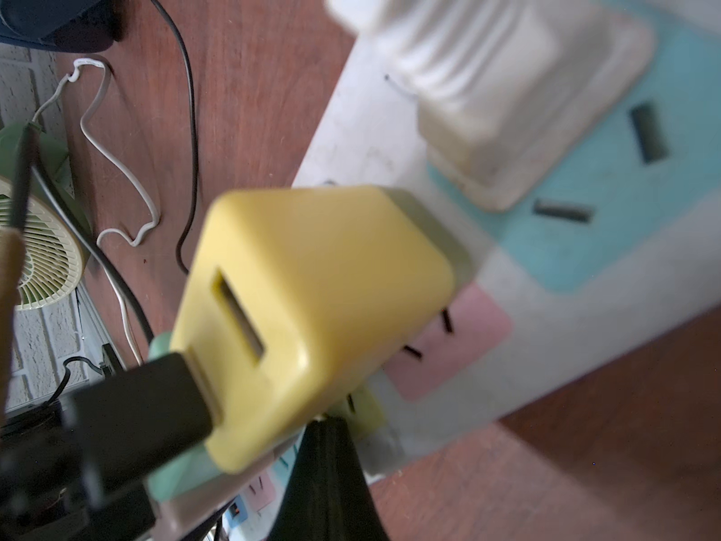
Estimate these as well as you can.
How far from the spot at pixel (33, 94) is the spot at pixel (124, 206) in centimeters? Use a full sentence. Going straight from the spot at pixel (124, 206) to the spot at pixel (33, 94) covers 39.1 centimetres.
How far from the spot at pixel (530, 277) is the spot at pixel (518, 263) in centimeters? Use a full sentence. Going straight from the spot at pixel (518, 263) to the spot at pixel (530, 277) covers 0.4 centimetres.
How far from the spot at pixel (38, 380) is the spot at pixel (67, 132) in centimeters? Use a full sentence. Going straight from the spot at pixel (67, 132) to the spot at pixel (38, 380) covers 54.2 centimetres.
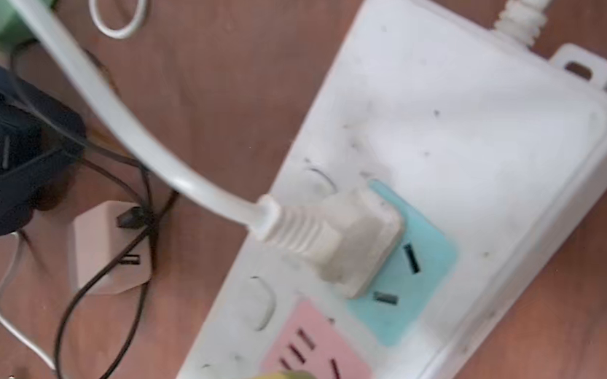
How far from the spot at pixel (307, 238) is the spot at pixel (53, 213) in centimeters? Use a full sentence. Going straight from the spot at pixel (53, 213) to the spot at pixel (307, 238) covers 27.8 centimetres.
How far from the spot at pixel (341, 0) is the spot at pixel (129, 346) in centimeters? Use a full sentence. Going straight from the spot at pixel (129, 346) to the spot at pixel (341, 0) covers 19.6 centimetres.
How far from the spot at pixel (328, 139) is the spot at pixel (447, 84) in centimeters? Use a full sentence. Going straight from the spot at pixel (447, 84) to the spot at pixel (328, 139) covers 3.7 centimetres.
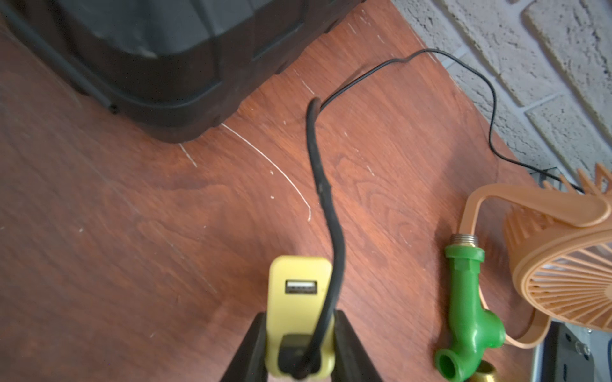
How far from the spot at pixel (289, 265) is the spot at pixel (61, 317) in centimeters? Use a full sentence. Going straight from the spot at pixel (61, 317) to the spot at pixel (289, 265) covers 10.4 centimetres.
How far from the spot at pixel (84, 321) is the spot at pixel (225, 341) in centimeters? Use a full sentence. Going straight from the spot at pixel (225, 341) to the spot at pixel (84, 321) covers 6.3 centimetres.
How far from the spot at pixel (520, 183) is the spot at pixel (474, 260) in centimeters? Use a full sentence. Going straight from the spot at pixel (474, 260) to the spot at pixel (520, 183) covers 20.0 centimetres.
